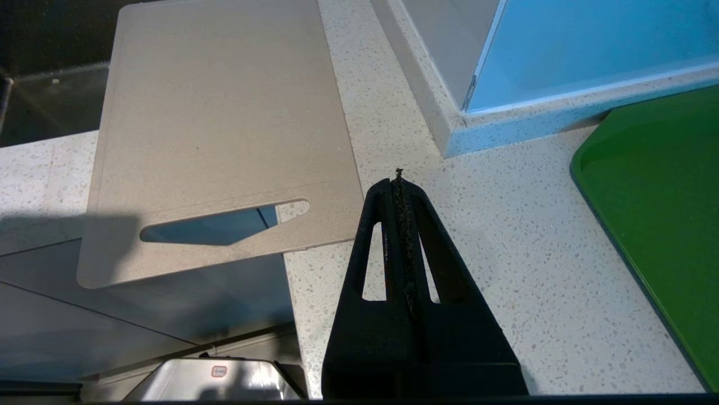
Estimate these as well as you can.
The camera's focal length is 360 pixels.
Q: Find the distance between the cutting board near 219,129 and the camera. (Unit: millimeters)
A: It's about 375 millimeters away.
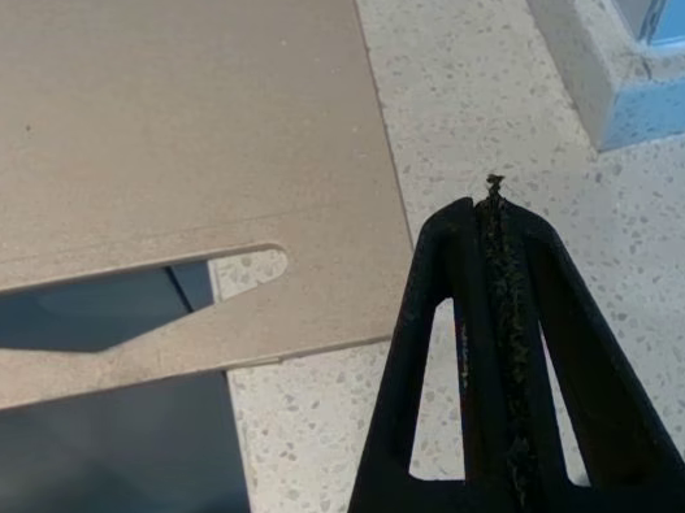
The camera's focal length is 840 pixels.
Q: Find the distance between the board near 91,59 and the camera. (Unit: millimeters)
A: It's about 391 millimeters away.
